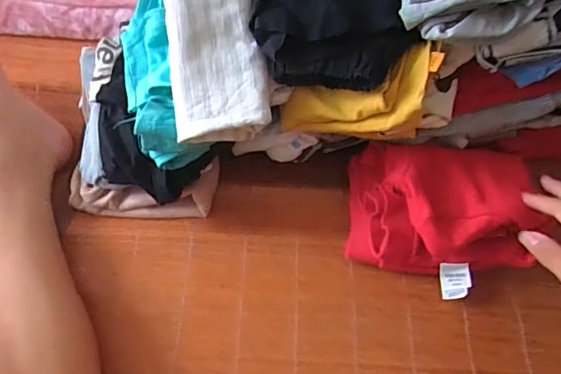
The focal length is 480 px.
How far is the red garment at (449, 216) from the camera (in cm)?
53.3
